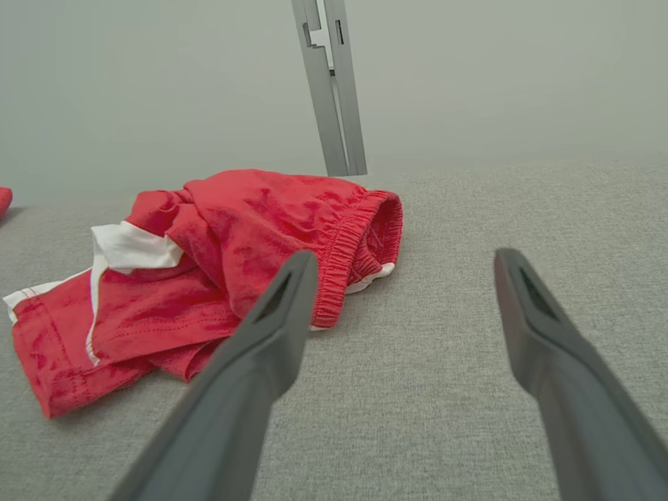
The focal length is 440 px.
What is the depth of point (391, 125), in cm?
76.8
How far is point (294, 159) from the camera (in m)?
0.810
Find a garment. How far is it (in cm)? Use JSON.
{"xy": [141, 313], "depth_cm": 24.5}
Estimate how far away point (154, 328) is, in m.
0.243
